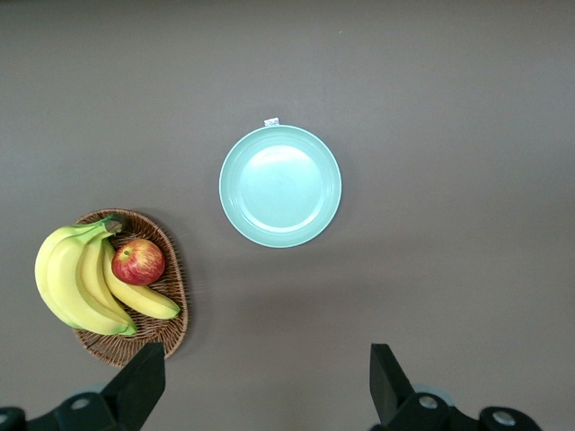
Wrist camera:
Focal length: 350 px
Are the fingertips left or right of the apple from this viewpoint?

Right

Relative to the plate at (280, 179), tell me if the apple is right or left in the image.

Left

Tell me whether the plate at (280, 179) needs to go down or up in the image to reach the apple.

Down

